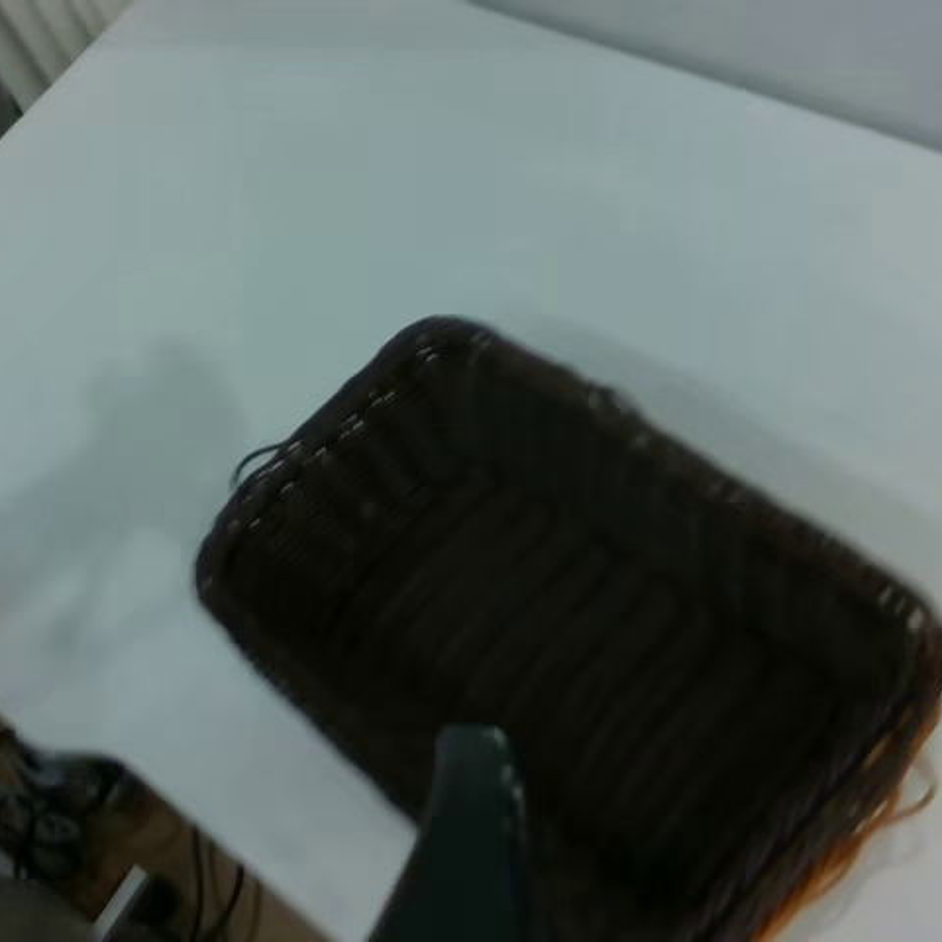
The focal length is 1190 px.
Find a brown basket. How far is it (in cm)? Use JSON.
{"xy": [475, 544], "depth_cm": 66.6}
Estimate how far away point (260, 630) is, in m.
0.58
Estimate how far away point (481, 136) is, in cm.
84.7
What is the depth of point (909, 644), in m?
0.46
